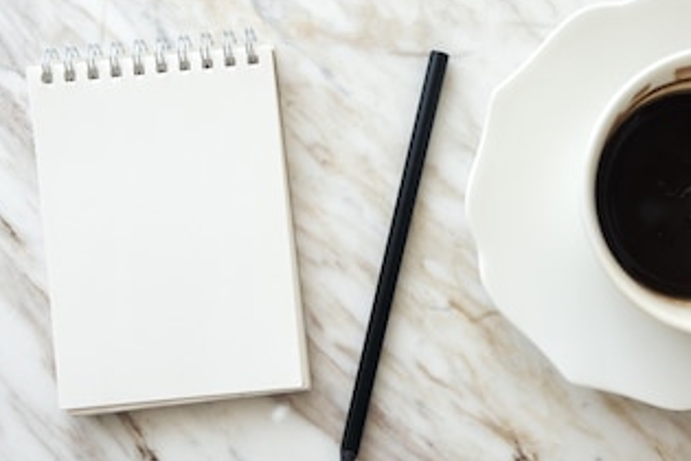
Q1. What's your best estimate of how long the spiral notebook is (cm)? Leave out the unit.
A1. 14.7

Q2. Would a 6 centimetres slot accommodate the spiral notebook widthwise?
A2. no

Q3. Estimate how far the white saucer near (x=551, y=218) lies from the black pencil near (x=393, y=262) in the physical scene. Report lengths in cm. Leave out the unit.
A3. 7.3

